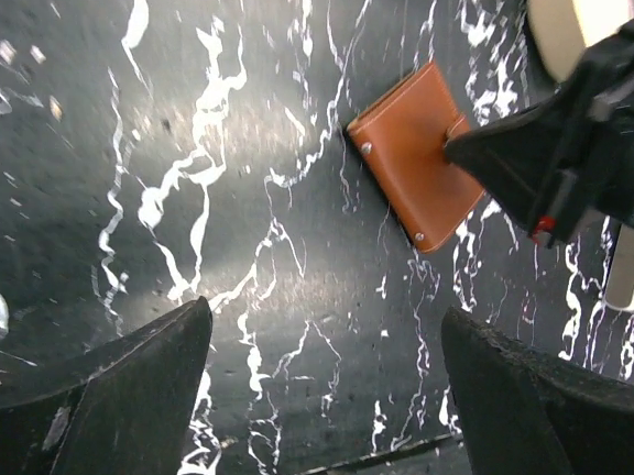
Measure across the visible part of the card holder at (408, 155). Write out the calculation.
Physical span ≈ 10.5 cm
Opposite edges: (387, 92), (463, 219)
Span in pixels = √((463 − 387)² + (219 − 92)²) = 148 px
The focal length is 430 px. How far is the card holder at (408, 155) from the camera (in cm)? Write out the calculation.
Depth = focal length × physical span ÷ span in pixels = 430 × 10.5 ÷ 148 = 30.5 cm
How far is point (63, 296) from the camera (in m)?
0.220
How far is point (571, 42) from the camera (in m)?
0.305
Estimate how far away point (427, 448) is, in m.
0.355
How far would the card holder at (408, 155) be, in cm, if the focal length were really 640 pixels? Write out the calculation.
Depth = focal length × physical span ÷ span in pixels = 640 × 10.5 ÷ 148 = 45.4 cm
